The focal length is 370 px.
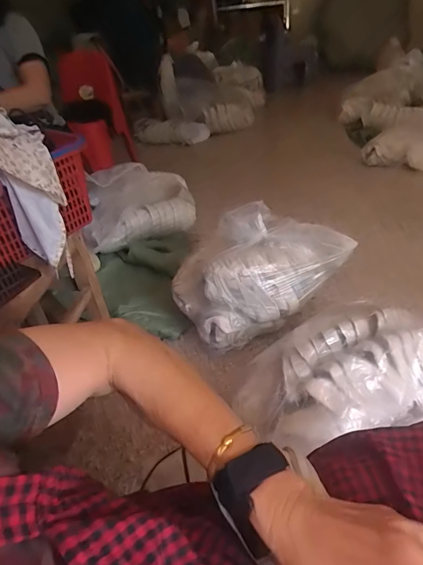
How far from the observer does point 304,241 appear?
95.6 centimetres

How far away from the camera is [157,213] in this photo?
1.38m

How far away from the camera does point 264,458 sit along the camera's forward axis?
29.3cm

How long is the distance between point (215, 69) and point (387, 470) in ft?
9.02

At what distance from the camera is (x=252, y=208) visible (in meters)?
0.97

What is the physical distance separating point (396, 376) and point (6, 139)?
2.565ft

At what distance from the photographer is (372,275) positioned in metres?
1.25

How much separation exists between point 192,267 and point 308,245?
32.1 centimetres

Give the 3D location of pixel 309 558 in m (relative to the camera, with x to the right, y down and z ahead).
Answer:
(0.063, 0.178, 0.243)

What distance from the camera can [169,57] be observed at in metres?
2.20

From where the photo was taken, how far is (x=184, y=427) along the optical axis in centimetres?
30.8

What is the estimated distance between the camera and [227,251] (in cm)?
96.3

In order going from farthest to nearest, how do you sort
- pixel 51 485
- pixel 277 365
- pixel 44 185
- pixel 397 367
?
pixel 277 365 → pixel 397 367 → pixel 44 185 → pixel 51 485

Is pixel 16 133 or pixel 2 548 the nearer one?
pixel 2 548

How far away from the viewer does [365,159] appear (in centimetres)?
187.8

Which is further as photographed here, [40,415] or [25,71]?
[25,71]

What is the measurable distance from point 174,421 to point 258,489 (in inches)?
3.28

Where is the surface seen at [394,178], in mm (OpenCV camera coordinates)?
(867, -492, 1775)

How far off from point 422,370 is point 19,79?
1469 mm

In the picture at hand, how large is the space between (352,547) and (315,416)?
1.650 feet

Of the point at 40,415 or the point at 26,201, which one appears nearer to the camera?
the point at 40,415

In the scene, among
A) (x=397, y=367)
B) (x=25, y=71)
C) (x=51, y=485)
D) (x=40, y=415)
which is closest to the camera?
(x=51, y=485)

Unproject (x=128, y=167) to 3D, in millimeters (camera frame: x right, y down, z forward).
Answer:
(-305, -421, 1375)
